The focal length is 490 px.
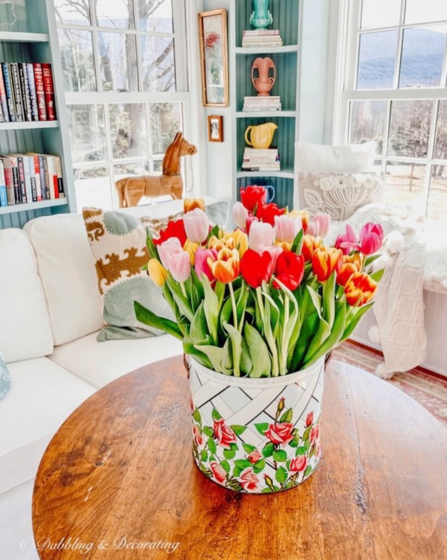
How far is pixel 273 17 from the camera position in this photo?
9.91 feet

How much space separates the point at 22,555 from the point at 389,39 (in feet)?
9.46

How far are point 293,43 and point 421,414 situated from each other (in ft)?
8.34

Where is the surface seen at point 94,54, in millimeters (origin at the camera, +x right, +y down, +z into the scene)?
(-683, -1188, 2604)

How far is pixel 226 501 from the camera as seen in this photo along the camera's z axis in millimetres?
850

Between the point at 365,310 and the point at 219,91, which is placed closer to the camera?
the point at 365,310

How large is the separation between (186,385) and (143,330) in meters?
0.62

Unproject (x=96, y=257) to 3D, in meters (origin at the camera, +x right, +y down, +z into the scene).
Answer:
(-0.45, -0.08, 1.76)

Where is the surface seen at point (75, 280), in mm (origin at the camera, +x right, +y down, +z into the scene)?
(-547, 3, 1822)

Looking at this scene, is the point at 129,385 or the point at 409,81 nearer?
the point at 129,385

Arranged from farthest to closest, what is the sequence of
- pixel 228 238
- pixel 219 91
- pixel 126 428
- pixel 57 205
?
pixel 219 91
pixel 57 205
pixel 126 428
pixel 228 238

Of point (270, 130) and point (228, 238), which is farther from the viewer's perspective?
point (270, 130)

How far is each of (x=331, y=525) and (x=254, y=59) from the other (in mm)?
2874

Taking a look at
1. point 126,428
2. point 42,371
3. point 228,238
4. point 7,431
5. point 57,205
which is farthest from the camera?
point 57,205

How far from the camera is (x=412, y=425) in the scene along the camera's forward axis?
1052 mm

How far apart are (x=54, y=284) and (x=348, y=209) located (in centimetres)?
161

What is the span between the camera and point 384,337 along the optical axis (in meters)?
2.29

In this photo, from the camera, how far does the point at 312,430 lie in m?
0.86

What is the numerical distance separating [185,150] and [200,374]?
7.07ft

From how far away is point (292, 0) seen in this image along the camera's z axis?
2.89 meters

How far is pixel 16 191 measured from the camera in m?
2.34

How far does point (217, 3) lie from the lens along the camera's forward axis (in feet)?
9.36

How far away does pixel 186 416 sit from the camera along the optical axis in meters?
1.09
